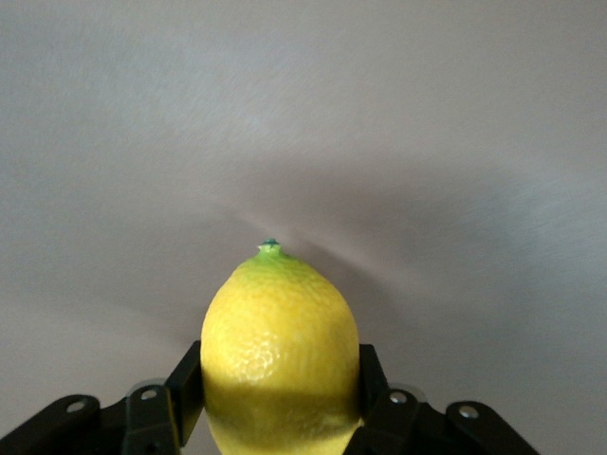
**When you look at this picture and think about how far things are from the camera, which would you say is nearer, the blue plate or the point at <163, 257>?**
Not in frame.

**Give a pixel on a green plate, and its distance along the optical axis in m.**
Green plate not found.

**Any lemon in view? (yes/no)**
Yes.

